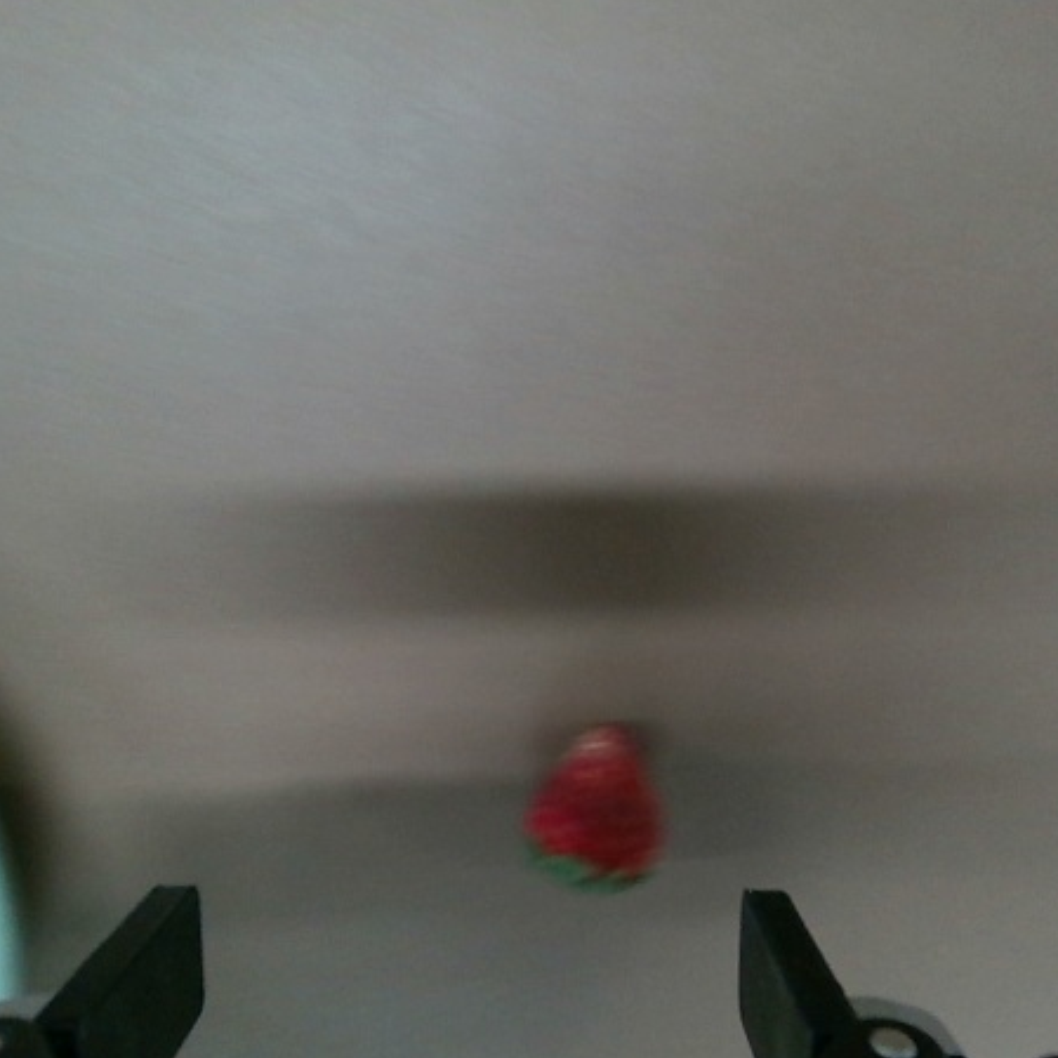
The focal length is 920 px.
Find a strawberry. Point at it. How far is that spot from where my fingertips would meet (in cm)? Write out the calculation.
Where the fingertips would meet: at (473, 909), depth: about 16.4 cm
Strawberry: at (594, 825), depth: about 20.6 cm
Forward = object depth - fingertip depth = 20.6 - 16.4 = 4.2 cm
Right of the fingertips: about 2.5 cm
Down from the fingertips: about -0.3 cm
Straight-line distance = sqrt(forward^2 + right^2 + down^2) = sqrt(4.2^2 + 2.5^2 + (-0.3)^2) = 4.9 cm
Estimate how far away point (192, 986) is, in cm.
14.7
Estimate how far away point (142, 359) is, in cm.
19.8
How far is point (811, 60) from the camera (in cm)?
19.2
